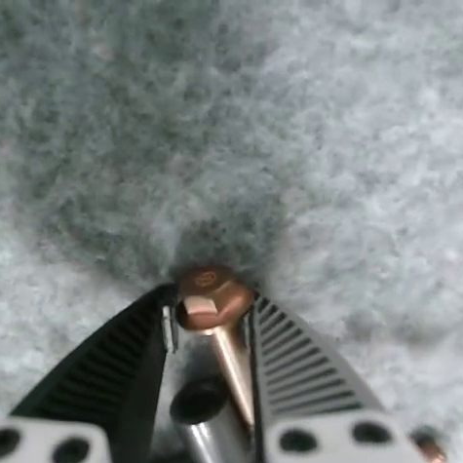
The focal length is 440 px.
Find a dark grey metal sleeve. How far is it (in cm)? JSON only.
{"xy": [207, 423], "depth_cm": 11.4}
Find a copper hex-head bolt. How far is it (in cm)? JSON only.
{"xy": [215, 301], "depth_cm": 10.4}
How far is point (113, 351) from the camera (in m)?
0.097
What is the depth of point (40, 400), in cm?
8.2
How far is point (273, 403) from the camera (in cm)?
8.1
